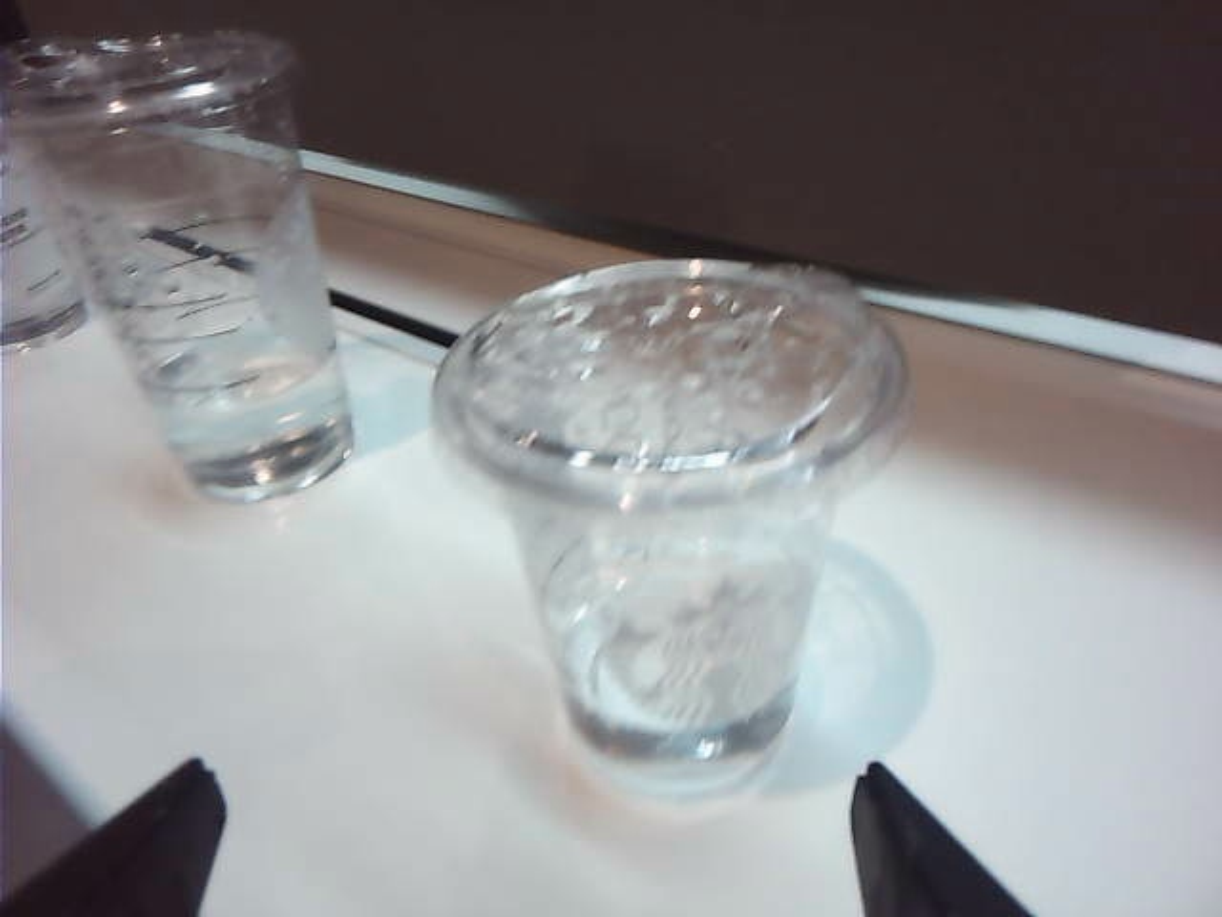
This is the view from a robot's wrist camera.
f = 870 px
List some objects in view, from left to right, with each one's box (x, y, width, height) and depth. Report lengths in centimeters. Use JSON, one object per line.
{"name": "clear plastic cup", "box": [6, 32, 347, 469], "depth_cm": 26.0}
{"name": "clear plastic cup", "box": [433, 260, 474, 535], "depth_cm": 15.5}

